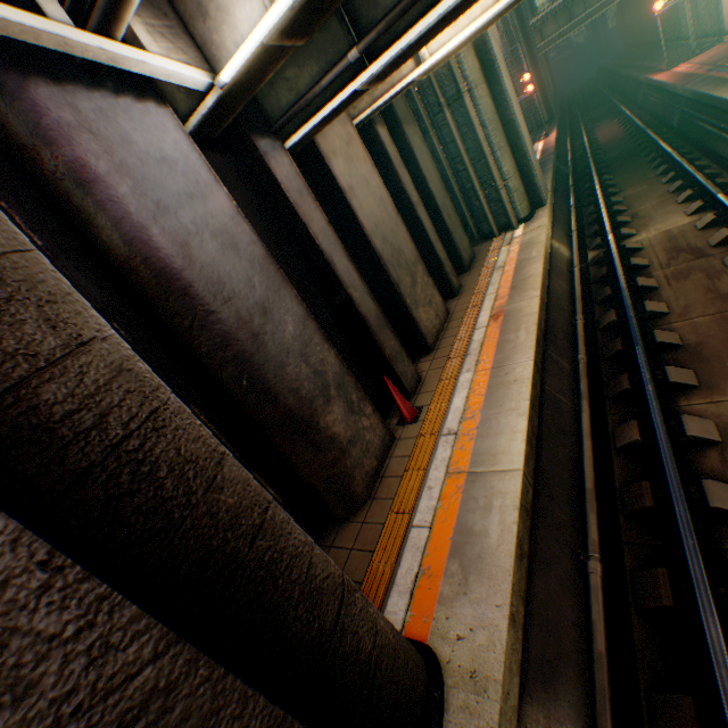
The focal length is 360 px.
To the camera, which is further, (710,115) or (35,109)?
(710,115)

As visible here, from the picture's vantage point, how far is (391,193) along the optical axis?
7934mm

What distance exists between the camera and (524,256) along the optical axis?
8594 mm

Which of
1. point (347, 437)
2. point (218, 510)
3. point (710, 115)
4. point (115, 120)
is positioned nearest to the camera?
point (218, 510)

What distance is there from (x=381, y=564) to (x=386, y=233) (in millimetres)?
5365

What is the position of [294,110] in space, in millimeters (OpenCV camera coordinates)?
(-876, -3170, 4559)

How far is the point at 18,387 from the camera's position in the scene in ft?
4.19

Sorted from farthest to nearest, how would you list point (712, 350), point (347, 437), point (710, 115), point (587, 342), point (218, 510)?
point (710, 115) > point (587, 342) > point (712, 350) > point (347, 437) > point (218, 510)

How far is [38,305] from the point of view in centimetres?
139

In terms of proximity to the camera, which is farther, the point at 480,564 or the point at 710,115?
the point at 710,115

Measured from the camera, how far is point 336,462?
4473 mm

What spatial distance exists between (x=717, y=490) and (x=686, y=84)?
17.6 meters

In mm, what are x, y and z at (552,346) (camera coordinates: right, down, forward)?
(3301, -309, 6383)

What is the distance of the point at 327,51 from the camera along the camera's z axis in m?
4.33

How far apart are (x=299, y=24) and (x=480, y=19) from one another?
3.58 metres

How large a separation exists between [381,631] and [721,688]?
8.16 ft

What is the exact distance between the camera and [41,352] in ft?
4.44

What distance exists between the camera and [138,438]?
1.54 m

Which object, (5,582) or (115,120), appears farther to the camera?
(115,120)

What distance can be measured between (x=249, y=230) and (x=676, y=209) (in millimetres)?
10660

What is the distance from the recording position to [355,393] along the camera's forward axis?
5.02 metres

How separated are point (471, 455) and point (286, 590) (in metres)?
3.06

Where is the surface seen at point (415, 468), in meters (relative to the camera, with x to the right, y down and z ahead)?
(0.68, 1.36, 4.75)
